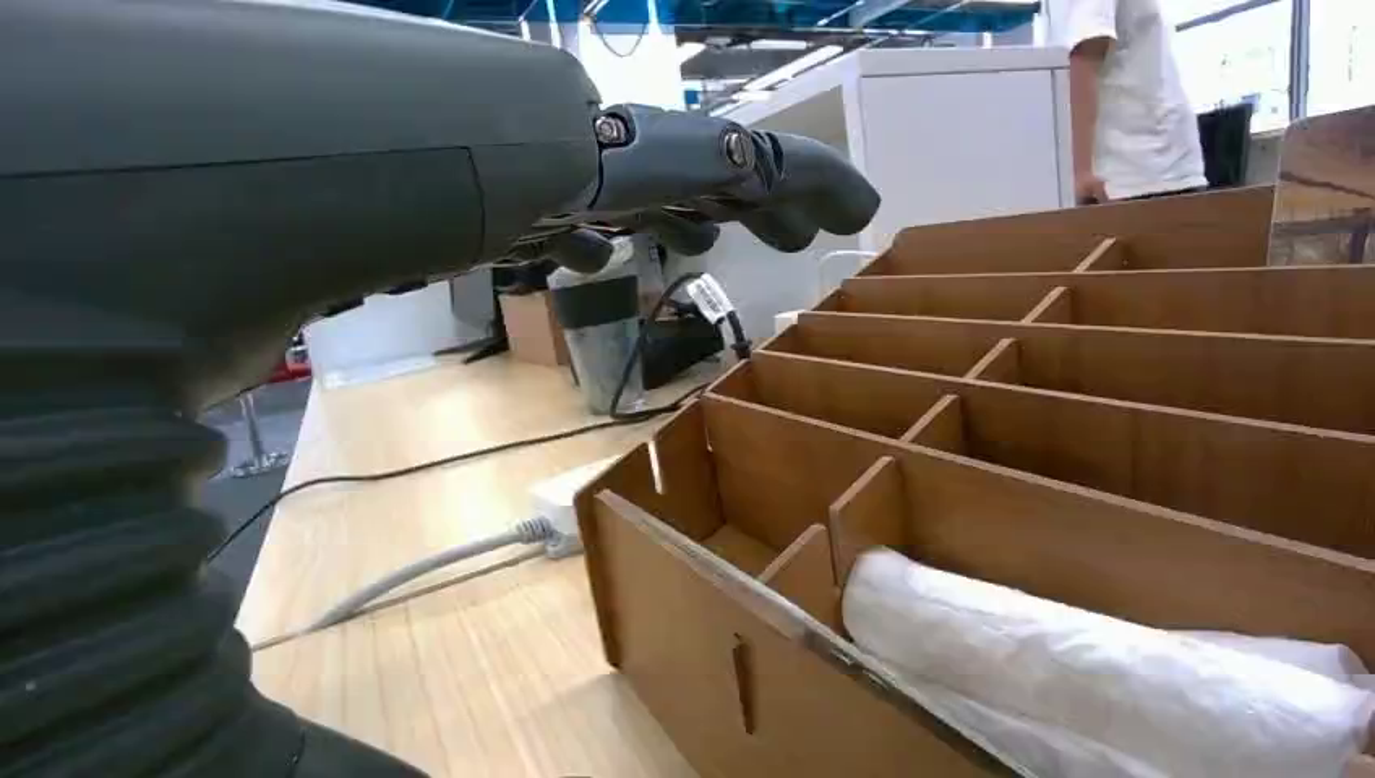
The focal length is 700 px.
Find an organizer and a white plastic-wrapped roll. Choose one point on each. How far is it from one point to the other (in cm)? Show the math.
Organizer: pixel (1062, 409), depth ≈ 15.9 cm
White plastic-wrapped roll: pixel (1200, 709), depth ≈ 10.1 cm
Gap in the image plane ≈ 4.4 cm
Depth gap = 15.9 - 10.1 = 5.8 cm
Straight-line distance = √(gap in the image plane² + depth gap²) = √(4.4² + 5.8²) = 7.3 cm
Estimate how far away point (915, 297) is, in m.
0.249
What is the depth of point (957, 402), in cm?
18.3
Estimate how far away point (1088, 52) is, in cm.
146.6
